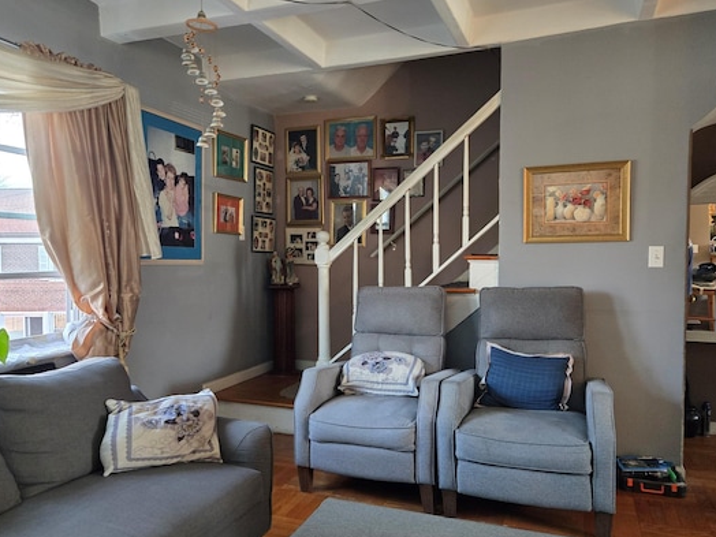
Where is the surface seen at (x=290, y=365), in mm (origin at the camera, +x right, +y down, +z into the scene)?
(-578, 826, 4604)

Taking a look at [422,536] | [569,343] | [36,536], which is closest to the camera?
[36,536]

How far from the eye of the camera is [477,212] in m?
4.30

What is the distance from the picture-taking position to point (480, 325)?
3.03 meters

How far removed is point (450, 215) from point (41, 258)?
289 centimetres

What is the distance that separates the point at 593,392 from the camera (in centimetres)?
230

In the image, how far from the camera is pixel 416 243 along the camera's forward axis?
14.8 ft

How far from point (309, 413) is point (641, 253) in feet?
6.41

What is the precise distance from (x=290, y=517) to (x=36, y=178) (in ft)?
6.39

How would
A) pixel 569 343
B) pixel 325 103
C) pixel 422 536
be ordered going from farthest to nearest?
pixel 325 103, pixel 569 343, pixel 422 536

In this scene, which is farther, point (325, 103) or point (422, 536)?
point (325, 103)

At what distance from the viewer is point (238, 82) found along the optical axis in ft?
12.8

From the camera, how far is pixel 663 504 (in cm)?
261

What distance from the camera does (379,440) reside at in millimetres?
2490

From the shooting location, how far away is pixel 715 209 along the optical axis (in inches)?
143

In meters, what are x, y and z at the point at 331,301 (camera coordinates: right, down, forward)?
(-0.23, 0.29, 4.72)

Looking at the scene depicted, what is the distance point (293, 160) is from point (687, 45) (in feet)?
9.67

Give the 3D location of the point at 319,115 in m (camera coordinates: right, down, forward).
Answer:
(-0.34, -1.31, 4.71)

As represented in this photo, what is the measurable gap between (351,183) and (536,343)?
231cm

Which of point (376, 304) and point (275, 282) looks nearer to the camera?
point (376, 304)

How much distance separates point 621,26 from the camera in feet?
9.76

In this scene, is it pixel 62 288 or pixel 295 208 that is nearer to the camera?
pixel 62 288

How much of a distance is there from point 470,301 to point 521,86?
1.26 m
